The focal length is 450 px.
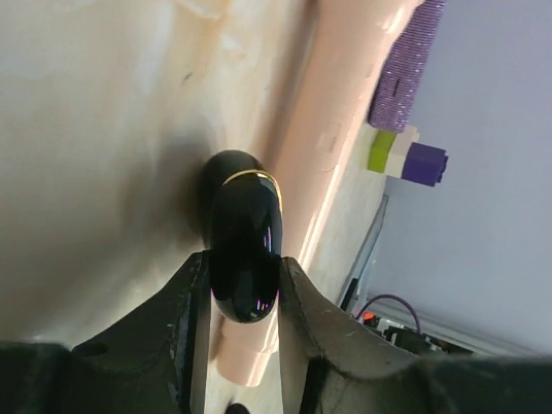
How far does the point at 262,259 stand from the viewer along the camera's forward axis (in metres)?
0.130

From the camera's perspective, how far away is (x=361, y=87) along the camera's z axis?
0.210 meters

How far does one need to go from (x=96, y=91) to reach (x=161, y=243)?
0.062 m

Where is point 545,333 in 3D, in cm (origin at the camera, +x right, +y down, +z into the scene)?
(52.4, 24.7, 90.4)

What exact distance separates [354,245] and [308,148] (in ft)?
1.507

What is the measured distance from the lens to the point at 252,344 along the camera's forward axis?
0.214m

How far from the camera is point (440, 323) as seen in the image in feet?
3.190

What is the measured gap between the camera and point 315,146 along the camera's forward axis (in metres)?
0.205

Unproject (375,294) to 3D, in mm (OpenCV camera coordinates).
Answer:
(217, 192, 1002)

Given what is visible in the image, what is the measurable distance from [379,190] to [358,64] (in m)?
0.534

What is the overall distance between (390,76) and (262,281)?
0.334 meters

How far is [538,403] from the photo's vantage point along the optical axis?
3.3 cm

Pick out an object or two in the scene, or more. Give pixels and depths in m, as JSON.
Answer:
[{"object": "glossy black charging case", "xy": [243, 233], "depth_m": 0.127}]

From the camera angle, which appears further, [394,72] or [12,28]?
[394,72]

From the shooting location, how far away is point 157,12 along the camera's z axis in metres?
0.115

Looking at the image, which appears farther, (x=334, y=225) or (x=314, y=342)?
(x=334, y=225)

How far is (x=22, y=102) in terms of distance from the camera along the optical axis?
3.34 inches

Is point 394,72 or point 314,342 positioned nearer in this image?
point 314,342
